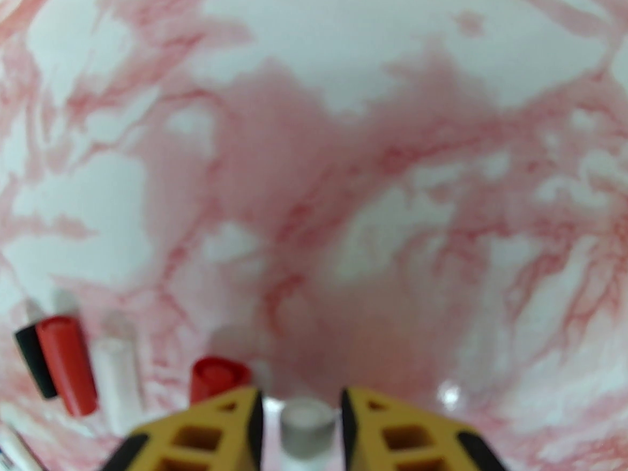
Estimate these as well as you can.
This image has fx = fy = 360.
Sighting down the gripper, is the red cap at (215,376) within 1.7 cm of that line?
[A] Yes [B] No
[B]
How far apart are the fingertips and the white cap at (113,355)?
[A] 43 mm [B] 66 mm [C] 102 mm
[B]
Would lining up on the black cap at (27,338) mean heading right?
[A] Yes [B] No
[B]
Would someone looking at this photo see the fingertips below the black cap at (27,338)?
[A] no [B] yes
[B]
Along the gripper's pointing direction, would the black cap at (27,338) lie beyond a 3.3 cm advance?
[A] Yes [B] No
[B]
